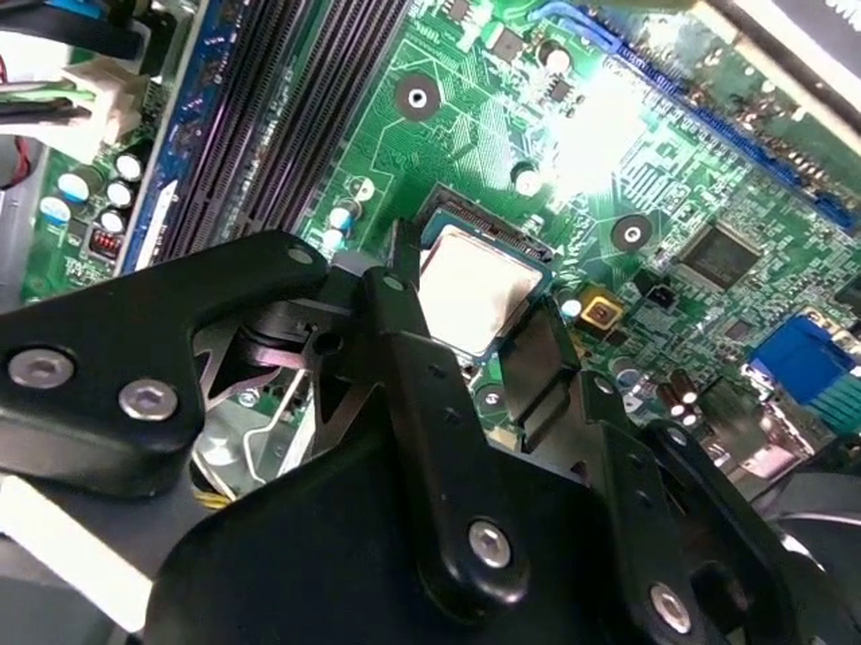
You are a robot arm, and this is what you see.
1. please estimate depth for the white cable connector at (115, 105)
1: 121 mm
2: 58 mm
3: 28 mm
1
